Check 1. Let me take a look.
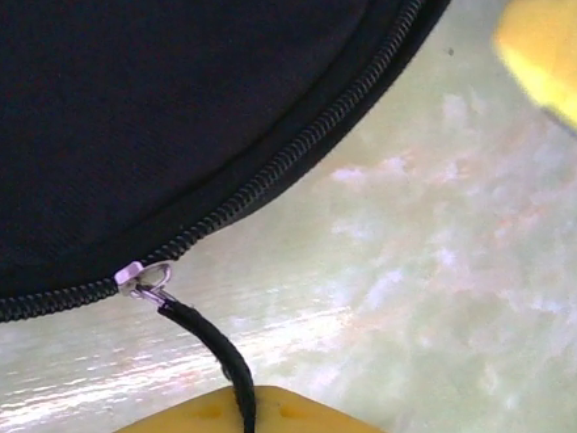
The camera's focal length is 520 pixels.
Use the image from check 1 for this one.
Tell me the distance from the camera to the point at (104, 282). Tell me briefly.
Roughly 14.4cm from the viewpoint.
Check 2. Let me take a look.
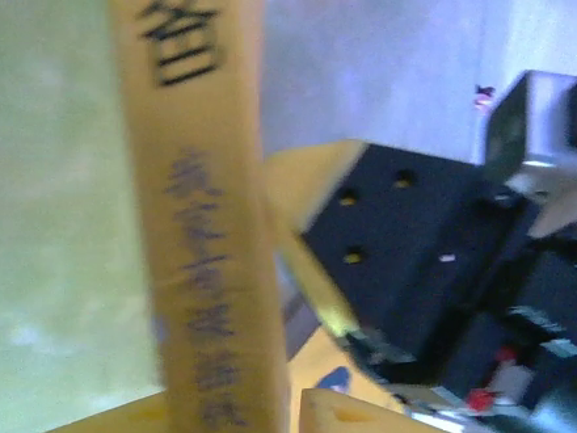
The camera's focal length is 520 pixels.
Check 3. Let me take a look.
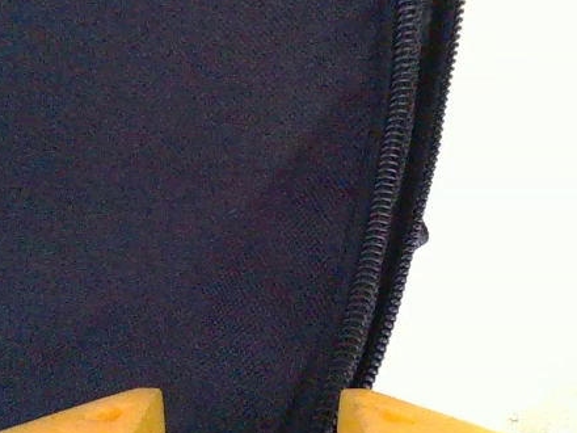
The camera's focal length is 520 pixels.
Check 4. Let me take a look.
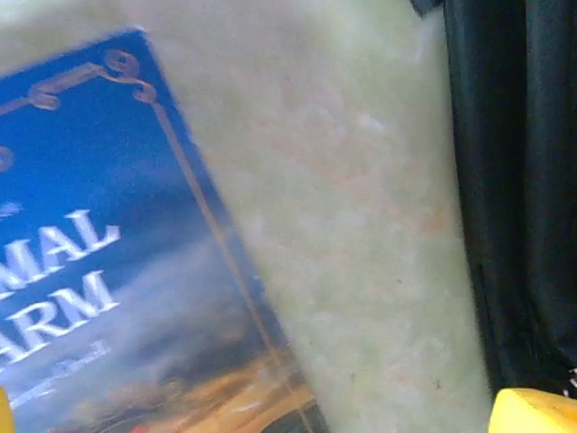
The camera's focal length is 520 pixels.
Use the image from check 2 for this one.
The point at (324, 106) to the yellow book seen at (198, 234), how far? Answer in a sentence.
That's roughly 20.3cm.
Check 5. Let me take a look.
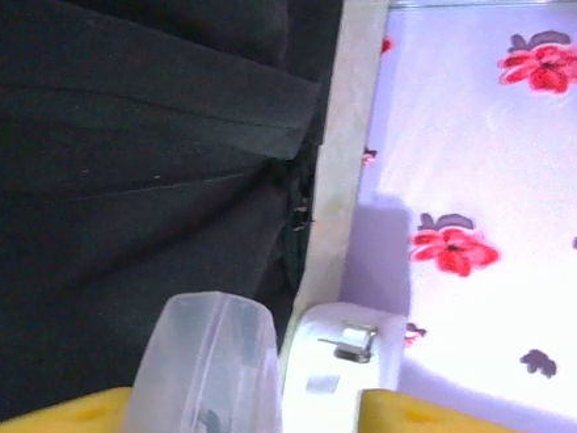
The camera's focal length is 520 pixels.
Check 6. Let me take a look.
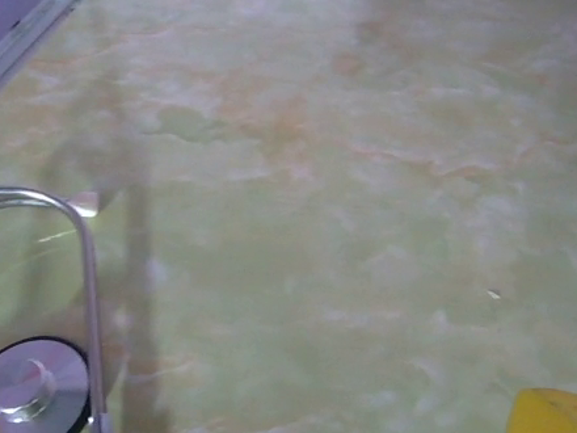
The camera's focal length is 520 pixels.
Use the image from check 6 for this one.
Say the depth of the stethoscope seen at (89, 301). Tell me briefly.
Roughly 19.3cm.
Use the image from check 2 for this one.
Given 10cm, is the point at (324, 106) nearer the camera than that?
No
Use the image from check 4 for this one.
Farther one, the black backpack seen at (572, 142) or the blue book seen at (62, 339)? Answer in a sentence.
I'd go with the black backpack.
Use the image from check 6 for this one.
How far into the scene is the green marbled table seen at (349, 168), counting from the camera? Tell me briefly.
Around 25.9cm.
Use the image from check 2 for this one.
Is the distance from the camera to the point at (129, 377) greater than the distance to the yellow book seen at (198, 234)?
Yes
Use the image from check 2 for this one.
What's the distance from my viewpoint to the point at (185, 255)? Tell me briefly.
4.8cm or so.
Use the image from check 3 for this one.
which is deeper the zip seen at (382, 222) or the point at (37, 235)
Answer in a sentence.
I think the point at (37, 235).
